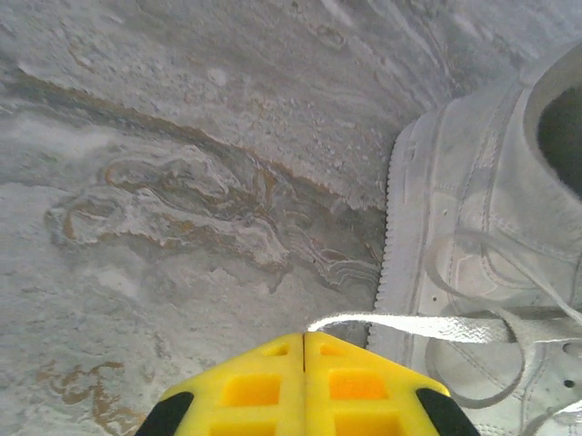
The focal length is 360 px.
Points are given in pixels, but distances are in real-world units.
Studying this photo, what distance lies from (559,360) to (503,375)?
0.071ft

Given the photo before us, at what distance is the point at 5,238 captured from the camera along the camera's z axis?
130mm

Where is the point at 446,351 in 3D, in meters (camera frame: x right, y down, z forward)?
(0.067, 0.059, 0.157)

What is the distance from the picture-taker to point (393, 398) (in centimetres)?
6.1

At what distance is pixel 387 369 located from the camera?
2.75 inches

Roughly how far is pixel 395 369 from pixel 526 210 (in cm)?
11.3

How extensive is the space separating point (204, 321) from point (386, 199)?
0.13 m

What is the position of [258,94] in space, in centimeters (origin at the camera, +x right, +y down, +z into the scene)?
(-2.1, -7.0, 19.9)

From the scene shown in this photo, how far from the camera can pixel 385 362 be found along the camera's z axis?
7.2cm

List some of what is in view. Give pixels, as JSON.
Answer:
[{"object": "lace", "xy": [408, 325]}]

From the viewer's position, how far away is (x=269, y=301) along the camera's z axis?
17.2cm

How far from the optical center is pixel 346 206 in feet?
0.68

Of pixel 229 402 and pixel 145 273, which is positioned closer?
pixel 229 402

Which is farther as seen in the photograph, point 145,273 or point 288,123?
point 288,123

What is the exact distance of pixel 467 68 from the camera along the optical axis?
0.31 meters

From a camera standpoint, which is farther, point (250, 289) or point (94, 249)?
point (250, 289)

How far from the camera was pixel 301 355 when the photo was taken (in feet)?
0.25
